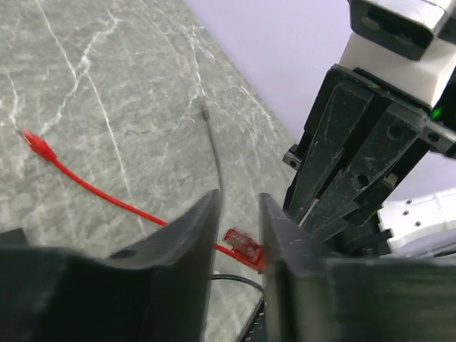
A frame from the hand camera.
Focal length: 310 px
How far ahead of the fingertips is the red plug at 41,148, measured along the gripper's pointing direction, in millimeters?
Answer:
roughly 148 mm
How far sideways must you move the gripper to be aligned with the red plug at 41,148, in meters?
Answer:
0.233 m left
